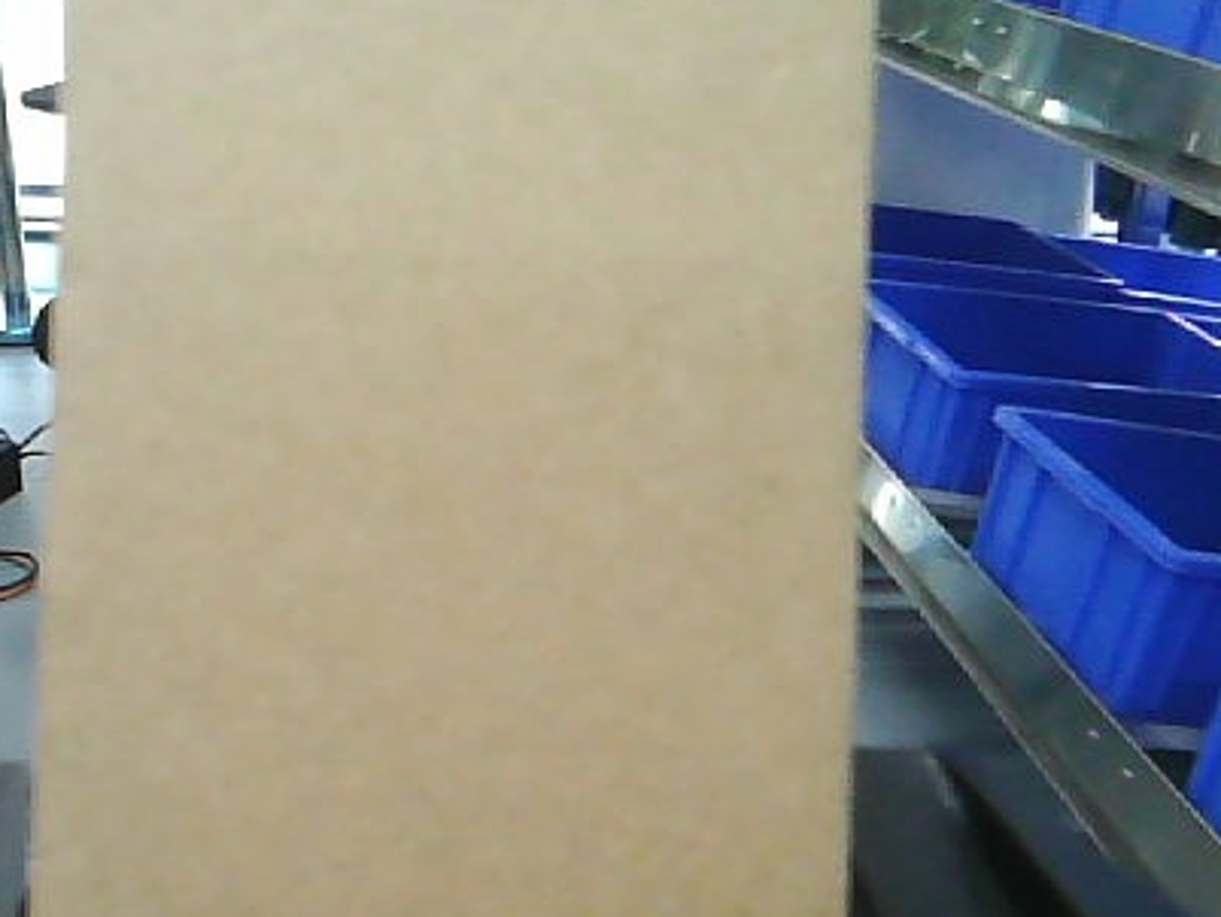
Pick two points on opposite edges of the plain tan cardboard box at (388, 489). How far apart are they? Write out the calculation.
True size ~ 4.5 cm
Edges: (52, 479), (854, 504)
Size in pixels = sqrt((854 - 52)**2 + (504 - 479)**2) = 802 px
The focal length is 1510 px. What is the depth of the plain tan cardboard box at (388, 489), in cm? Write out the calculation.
Depth = focal length * true size / size in pixels = 1510 * 4.5 / 802 = 8.5 cm
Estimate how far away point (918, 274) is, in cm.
199.6
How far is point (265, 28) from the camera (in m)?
0.08
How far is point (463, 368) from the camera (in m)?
0.08
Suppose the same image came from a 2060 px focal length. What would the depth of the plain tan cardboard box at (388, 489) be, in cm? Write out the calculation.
Depth = focal length * true size / size in pixels = 2060 * 4.5 / 802 = 11.6 cm
